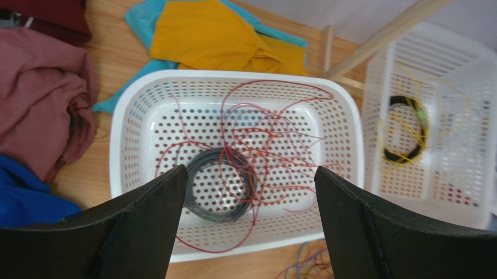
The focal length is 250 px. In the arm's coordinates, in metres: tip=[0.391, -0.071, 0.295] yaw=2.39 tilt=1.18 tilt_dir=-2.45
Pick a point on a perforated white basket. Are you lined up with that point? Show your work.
Perforated white basket: pixel (120, 134)
Where the gripper would land if lowered vertically: (201, 198)
Gap right in the picture: about -0.110 m
Gap up in the picture: about 0.066 m
Picture right, in the arm's axes = (cos(yaw), sin(yaw)) = (cos(2.39), sin(2.39)) = (-0.731, 0.683)
Picture up, in the arm's axes = (-sin(yaw), cos(yaw)) = (-0.683, -0.731)
Move = gap right * picture right + gap up * picture up = -0.110 * (-0.731, 0.683) + 0.066 * (-0.683, -0.731) = (0.035, -0.123) m
Target = tip + move = (0.391, -0.071) + (0.035, -0.123) = (0.426, -0.194) m
Distance to move = sqrt(0.035^2 + (-0.123)^2) = 0.128 m
Lined up (within 0.02 m)? 0.128 >= 0.02, so no
